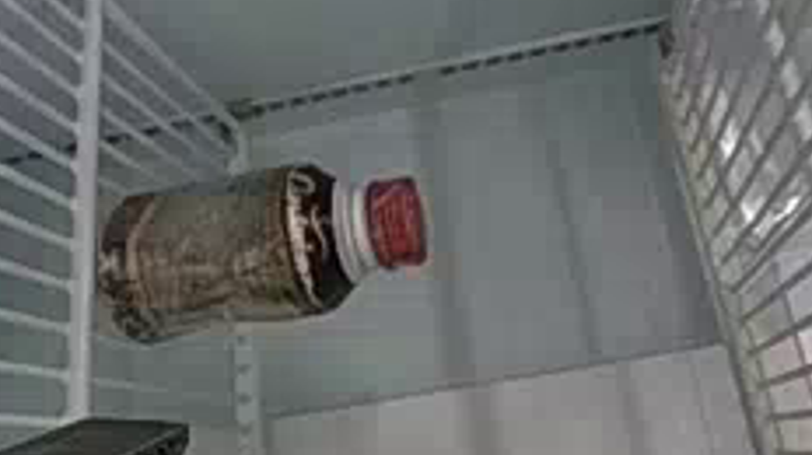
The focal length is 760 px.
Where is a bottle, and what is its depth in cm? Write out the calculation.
Position in the image: (232, 250)
Opposite edges: (100, 273), (425, 221)
Apparent span = sqrt((425 - 100)^2 + (273 - 221)^2) = 329 px
True span ≈ 12.9 cm
Depth = focal length * true span / apparent span = 760 * 12.9 / 329 = 29.8 cm
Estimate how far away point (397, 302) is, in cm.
45.6
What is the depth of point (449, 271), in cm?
45.8
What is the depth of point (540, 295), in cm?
44.6
